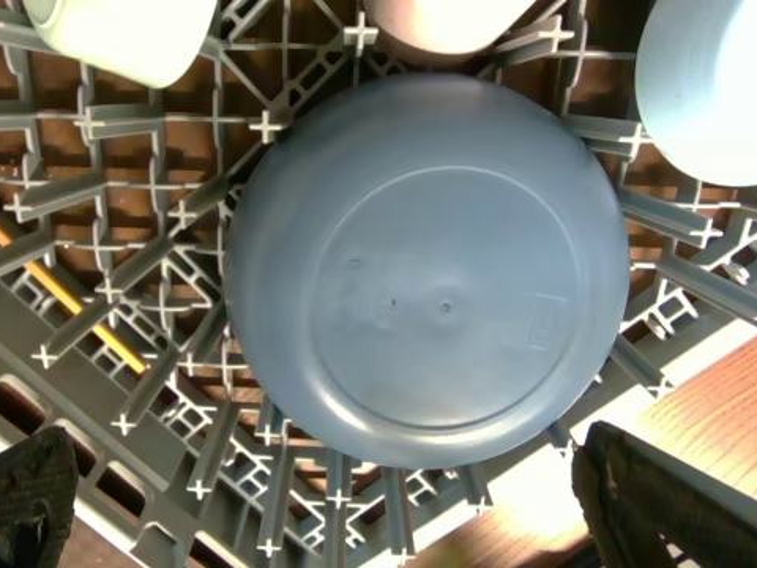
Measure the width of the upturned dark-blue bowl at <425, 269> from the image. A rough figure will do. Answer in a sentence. I'd estimate 178 millimeters.
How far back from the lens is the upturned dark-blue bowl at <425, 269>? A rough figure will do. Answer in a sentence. The camera is 213 millimeters from the upturned dark-blue bowl at <425, 269>.
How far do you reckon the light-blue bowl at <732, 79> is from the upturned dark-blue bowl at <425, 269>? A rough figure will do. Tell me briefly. 137 millimeters
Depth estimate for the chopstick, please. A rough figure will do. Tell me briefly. Looks like 316 millimeters.
